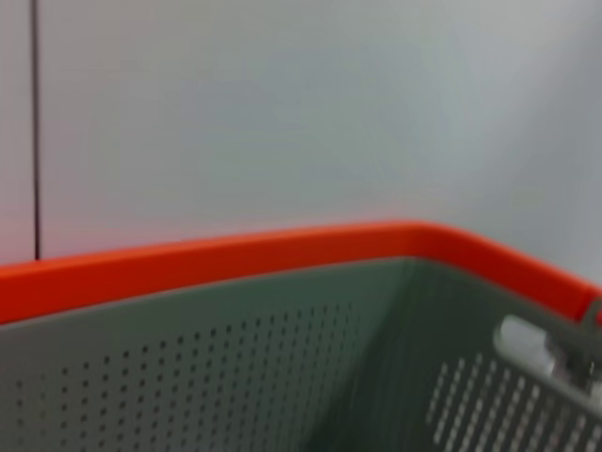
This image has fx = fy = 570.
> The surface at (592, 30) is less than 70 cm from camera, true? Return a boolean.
true
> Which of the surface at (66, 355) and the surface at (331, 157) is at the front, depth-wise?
the surface at (66, 355)
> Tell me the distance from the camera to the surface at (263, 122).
30.4 cm
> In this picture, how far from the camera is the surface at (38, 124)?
24.1 cm
